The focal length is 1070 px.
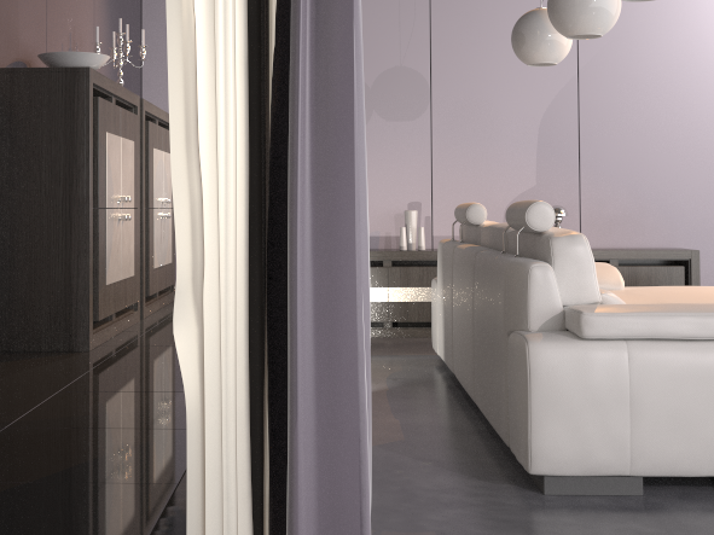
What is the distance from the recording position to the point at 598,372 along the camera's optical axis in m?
3.16

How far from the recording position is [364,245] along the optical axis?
1794 mm

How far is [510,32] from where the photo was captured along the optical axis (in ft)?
24.0

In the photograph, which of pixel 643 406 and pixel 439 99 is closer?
pixel 643 406

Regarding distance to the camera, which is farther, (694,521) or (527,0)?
(527,0)

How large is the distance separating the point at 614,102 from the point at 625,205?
710mm

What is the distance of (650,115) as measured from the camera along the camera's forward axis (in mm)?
7365

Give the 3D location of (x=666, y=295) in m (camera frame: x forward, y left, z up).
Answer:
(5.22, -1.46, -0.12)

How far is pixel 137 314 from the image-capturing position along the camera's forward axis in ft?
16.4

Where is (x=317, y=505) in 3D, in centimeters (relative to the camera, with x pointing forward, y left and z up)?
(164, 6, -36)

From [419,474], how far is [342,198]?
6.57 feet

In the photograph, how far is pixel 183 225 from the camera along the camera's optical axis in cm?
115

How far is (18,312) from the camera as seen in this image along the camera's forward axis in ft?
13.1

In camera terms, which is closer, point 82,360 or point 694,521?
point 694,521

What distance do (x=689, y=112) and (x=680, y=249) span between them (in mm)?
961

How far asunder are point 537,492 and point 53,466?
1.56 m

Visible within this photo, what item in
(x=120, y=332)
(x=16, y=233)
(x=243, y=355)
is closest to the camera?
(x=243, y=355)

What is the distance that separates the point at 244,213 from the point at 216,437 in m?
0.43

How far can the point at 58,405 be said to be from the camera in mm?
2916

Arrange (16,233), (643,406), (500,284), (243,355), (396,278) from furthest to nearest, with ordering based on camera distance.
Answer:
(396,278)
(16,233)
(500,284)
(643,406)
(243,355)

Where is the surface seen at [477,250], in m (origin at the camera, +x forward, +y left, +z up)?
(4.29, -0.47, 0.07)

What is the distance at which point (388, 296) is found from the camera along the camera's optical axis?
696 centimetres

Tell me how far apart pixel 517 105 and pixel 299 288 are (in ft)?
19.6
